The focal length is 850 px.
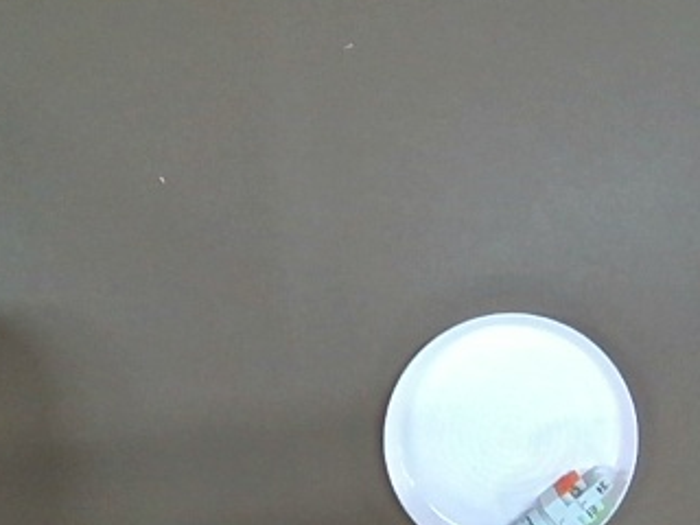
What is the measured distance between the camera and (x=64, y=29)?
0.664 m

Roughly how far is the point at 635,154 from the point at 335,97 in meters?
0.221

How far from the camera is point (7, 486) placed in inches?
25.84

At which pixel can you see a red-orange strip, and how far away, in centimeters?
(567, 482), 59.2 centimeters

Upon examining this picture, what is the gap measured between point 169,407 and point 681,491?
1.266ft

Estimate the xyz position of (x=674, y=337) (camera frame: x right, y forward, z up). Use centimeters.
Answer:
(23.8, 59.6, -5.4)

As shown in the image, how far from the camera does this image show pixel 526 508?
0.603m

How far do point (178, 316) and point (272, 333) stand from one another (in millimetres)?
70

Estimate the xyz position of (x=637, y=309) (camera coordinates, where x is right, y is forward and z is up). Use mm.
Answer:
(211, 600, -34)

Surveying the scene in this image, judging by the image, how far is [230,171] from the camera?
0.644 meters

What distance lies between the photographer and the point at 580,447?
0.599 m

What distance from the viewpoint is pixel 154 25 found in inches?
25.81

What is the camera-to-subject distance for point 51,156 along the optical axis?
2.171ft

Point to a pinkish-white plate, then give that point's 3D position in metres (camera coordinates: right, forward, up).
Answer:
[495, 405], at (0.107, 0.609, -0.105)

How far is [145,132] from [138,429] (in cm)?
21.8

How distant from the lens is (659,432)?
0.594 metres
